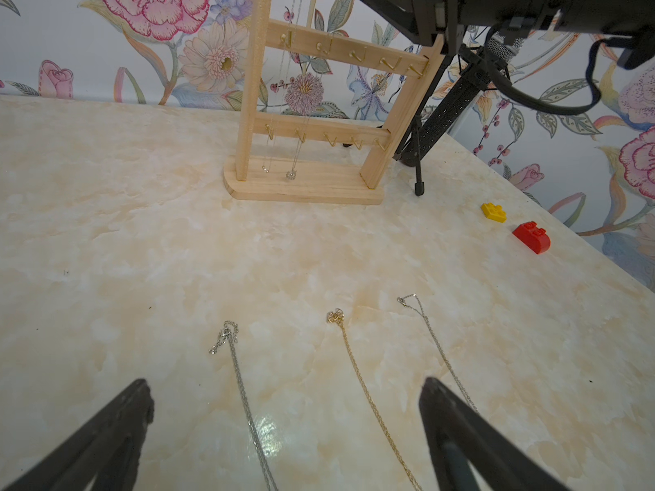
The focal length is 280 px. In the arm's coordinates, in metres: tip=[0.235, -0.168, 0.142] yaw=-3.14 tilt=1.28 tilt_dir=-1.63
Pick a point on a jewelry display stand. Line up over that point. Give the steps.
Jewelry display stand: pixel (322, 181)
Spot straight below the gripper: (242, 468)
Offset right in the picture ≈ 0.080 m
Offset up in the picture ≈ 0.326 m
Picture right, in the arm's axes = (cos(yaw), sin(yaw)) = (cos(-3.14), sin(-3.14)) = (-1.000, -0.002)
Picture up, in the arm's axes = (-sin(yaw), cos(yaw)) = (0.002, -1.000)
Move = offset right × picture right + offset up × picture up = 0.080 × (-1.000, -0.002) + 0.326 × (0.002, -1.000) = (-0.079, -0.326) m
New position = tip + move = (0.235, -0.168) + (-0.079, -0.326) = (0.156, -0.494) m
Length of the move = √((-0.079)² + (-0.326)²) = 0.335 m
Lined up to begin with (within 0.02 m)? 0.335 ≥ 0.02, so no
